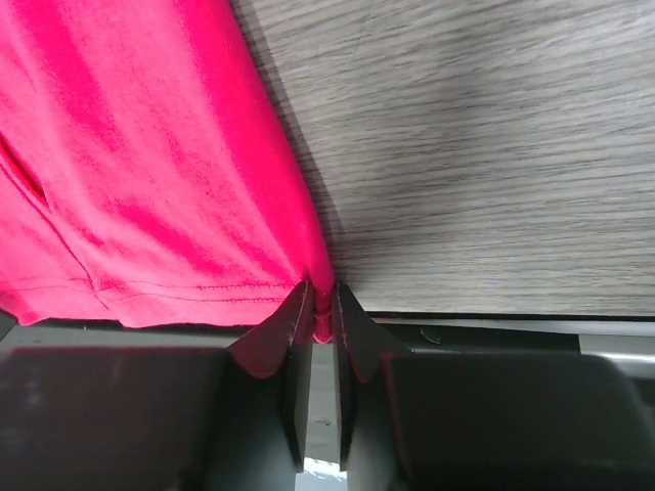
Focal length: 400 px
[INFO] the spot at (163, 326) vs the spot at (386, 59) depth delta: 11.6 centimeters
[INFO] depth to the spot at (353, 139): 11.2 centimeters
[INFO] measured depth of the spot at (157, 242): 15.6 centimeters
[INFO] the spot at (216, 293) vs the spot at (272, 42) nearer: The spot at (272, 42)
